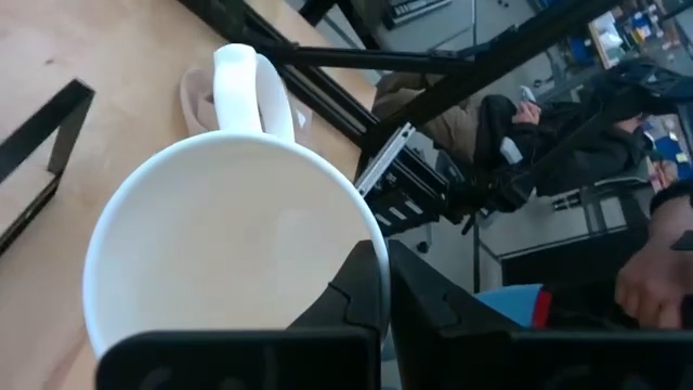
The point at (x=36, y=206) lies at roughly 274 millimeters from the camera.
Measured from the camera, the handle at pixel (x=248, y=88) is 113 millimeters away.
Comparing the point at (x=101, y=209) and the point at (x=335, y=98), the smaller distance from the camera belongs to the point at (x=101, y=209).
